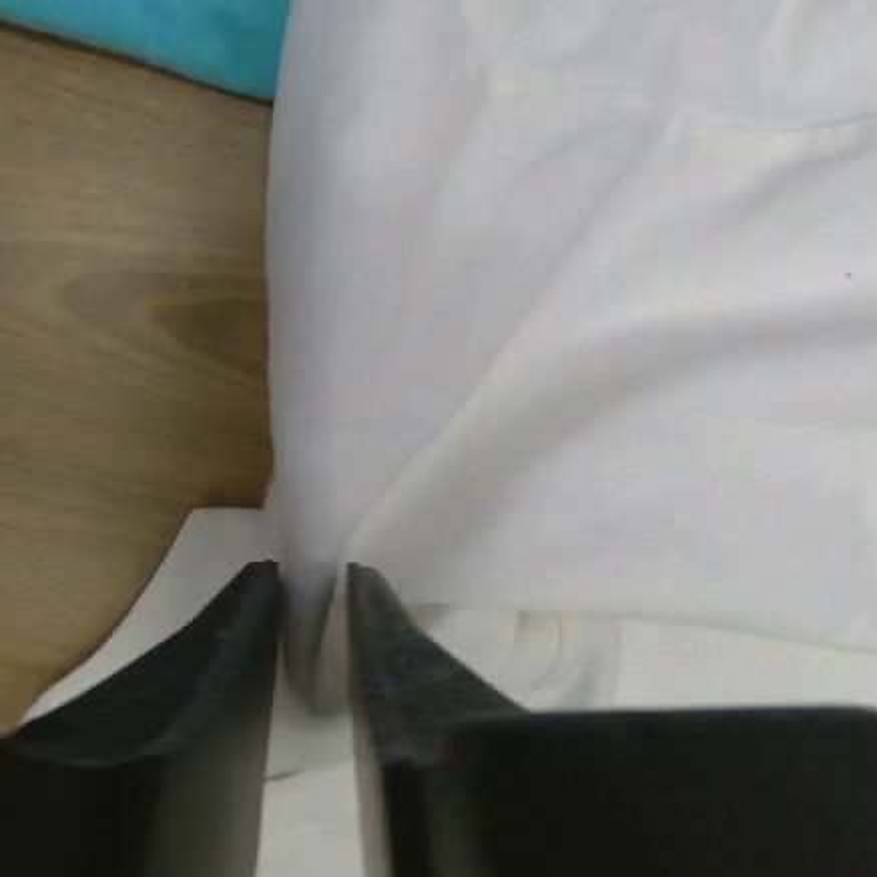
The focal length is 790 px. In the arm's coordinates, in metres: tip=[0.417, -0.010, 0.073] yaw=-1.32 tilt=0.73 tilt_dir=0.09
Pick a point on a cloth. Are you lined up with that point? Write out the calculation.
Cloth: pixel (219, 41)
Going straight down, the gripper lands at: (300, 548)
Gap right in the image ~ -0.015 m
Gap up in the image ~ 0.107 m
Image right, in the arm's axes = (cos(yaw), sin(yaw)) = (cos(-1.32), sin(-1.32)) = (0.248, -0.969)
Image up, in the arm's axes = (-sin(yaw), cos(yaw)) = (0.969, 0.248)
Move = gap right * image right + gap up * image up = -0.015 * (0.248, -0.969) + 0.107 * (0.969, 0.248) = (0.100, 0.041) m
Goal = tip + move = (0.417, -0.010) + (0.100, 0.041) = (0.517, 0.031) m
Length of the move = sqrt(0.100**2 + 0.041**2) = 0.108 m
Lined up (within 0.02 m)? 0.108 >= 0.02, so no
